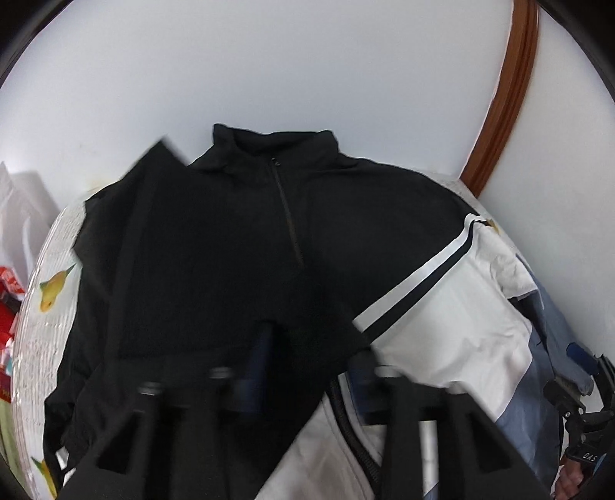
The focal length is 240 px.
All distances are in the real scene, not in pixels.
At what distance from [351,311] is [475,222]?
0.921 feet

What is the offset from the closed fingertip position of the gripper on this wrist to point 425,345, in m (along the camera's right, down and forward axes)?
(0.123, 0.045, 0.074)

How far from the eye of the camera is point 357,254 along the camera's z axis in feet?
0.89

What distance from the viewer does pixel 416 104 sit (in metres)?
0.35

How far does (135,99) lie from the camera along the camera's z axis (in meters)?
0.22

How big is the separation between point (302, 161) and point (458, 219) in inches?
11.24

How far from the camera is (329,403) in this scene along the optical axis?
162mm

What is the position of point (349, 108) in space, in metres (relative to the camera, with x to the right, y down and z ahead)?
(0.081, -0.275, 0.342)

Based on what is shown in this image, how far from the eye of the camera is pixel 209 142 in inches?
12.88

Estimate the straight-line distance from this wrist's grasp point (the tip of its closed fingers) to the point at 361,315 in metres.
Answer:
0.11

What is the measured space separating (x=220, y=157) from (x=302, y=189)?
0.431 feet

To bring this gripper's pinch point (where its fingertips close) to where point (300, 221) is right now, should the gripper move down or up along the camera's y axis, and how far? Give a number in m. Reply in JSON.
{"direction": "up", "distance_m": 0.090}

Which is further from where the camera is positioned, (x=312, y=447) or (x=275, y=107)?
(x=275, y=107)

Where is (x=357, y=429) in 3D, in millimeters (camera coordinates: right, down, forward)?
(42, 125, 147)

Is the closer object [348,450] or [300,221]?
[348,450]

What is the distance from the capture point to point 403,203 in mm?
346

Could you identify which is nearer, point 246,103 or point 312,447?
point 312,447

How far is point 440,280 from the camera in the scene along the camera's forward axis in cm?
26.6

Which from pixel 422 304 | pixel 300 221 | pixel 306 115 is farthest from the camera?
pixel 306 115

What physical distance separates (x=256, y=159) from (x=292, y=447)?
0.36 metres

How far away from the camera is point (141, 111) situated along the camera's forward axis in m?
0.24

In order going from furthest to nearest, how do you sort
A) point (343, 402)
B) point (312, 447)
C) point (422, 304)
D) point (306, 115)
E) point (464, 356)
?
point (306, 115), point (422, 304), point (464, 356), point (343, 402), point (312, 447)

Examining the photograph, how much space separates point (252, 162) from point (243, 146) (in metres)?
0.03

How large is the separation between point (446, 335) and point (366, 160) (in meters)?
0.32

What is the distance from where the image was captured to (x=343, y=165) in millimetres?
362

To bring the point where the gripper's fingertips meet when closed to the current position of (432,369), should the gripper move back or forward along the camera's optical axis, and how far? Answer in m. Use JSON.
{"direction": "forward", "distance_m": 0.055}

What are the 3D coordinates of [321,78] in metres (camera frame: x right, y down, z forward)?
(0.030, -0.301, 0.292)
